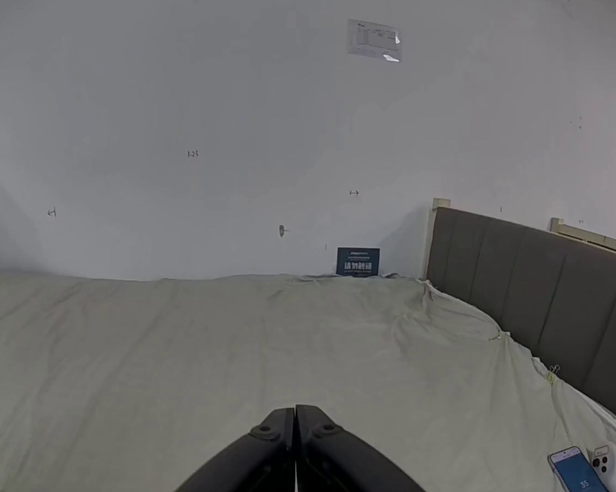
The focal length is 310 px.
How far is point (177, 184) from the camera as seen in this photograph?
109.3 cm

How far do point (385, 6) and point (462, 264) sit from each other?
3.560 ft

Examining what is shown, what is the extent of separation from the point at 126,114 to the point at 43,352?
90.0cm

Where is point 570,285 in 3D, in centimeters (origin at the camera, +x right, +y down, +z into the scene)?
(55.8, 6.9, 50.7)

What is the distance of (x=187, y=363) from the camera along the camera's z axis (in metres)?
0.572

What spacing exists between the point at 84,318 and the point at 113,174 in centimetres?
60.1

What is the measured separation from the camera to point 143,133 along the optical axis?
1.033 m

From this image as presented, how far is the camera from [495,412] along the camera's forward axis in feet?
1.413

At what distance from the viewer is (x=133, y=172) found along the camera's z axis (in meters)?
1.056

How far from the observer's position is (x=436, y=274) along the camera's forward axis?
1.098 metres

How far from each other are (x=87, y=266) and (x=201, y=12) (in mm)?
1124

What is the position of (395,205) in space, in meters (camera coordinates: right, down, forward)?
(0.356, -0.168, 1.231)

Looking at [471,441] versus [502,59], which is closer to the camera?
[471,441]

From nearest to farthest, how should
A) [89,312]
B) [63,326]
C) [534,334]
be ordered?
[534,334], [63,326], [89,312]

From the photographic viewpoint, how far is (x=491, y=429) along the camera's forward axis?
1.298 feet

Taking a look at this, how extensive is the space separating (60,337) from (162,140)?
0.778 m

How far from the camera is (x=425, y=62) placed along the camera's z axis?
44.06 inches

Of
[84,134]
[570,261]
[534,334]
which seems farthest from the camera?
[84,134]

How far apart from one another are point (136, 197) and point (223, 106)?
0.477 m

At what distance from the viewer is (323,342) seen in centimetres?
68.6

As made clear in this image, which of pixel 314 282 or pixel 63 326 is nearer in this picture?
pixel 63 326

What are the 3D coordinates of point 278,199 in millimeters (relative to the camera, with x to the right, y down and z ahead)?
(-109, -176, 1162)
